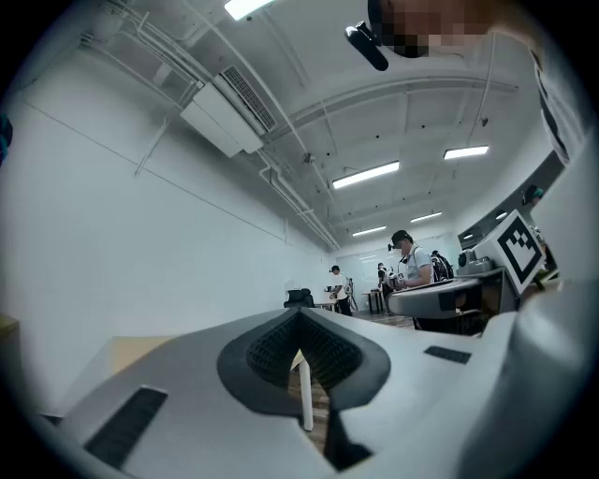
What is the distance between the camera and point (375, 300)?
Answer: 15.3 feet
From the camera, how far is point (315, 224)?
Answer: 11.9 feet
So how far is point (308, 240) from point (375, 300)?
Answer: 11.3 feet
